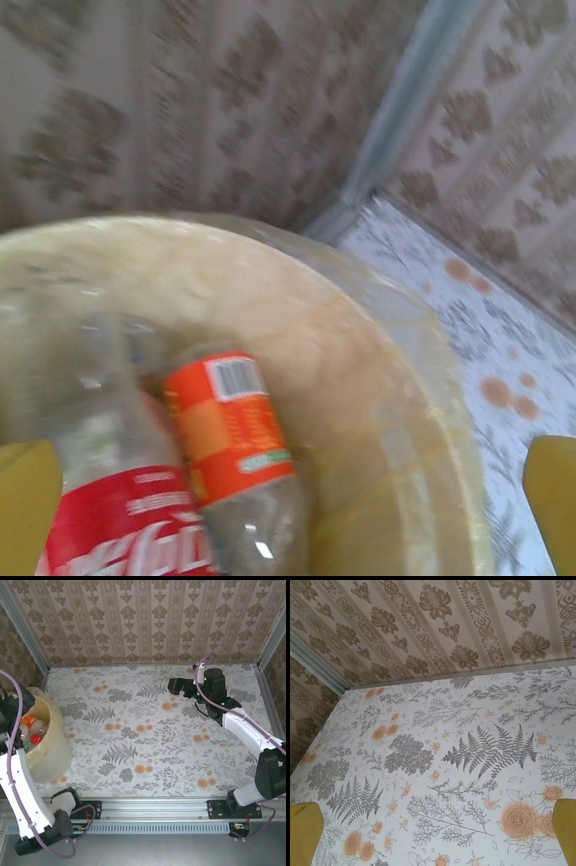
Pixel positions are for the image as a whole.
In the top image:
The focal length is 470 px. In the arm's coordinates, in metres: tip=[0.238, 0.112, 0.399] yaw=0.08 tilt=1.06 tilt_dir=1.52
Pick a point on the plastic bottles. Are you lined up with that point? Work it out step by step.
Plastic bottles: pixel (233, 438)
Where the gripper would land if lowered vertically: (208, 546)
Offset right in the image: about 0.007 m
Offset up in the image: about 0.049 m
Image right, in the arm's axes = (cos(yaw), sin(yaw)) = (cos(0.08), sin(0.08)) = (0.997, 0.080)
Image up, in the arm's axes = (-sin(yaw), cos(yaw)) = (-0.080, 0.997)
Move = offset right * image right + offset up * image up = 0.007 * (0.997, 0.080) + 0.049 * (-0.080, 0.997) = (0.003, 0.049) m
New position = tip + move = (0.238, 0.112) + (0.003, 0.049) = (0.241, 0.161) m
Distance to move = sqrt(0.003^2 + 0.049^2) = 0.049 m
Lined up (within 0.02 m)? 0.049 >= 0.02, so no
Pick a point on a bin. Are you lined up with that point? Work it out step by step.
Bin: pixel (404, 362)
Where the gripper would land if lowered vertically: (208, 546)
Offset right in the image: about 0.078 m
Offset up in the image: about 0.070 m
Image right, in the arm's axes = (cos(yaw), sin(yaw)) = (cos(0.08), sin(0.08)) = (0.997, 0.080)
Image up, in the arm's axes = (-sin(yaw), cos(yaw)) = (-0.080, 0.997)
Move = offset right * image right + offset up * image up = 0.078 * (0.997, 0.080) + 0.070 * (-0.080, 0.997) = (0.072, 0.076) m
New position = tip + move = (0.238, 0.112) + (0.072, 0.076) = (0.310, 0.188) m
Distance to move = sqrt(0.072^2 + 0.076^2) = 0.105 m
Lined up (within 0.02 m)? 0.105 >= 0.02, so no
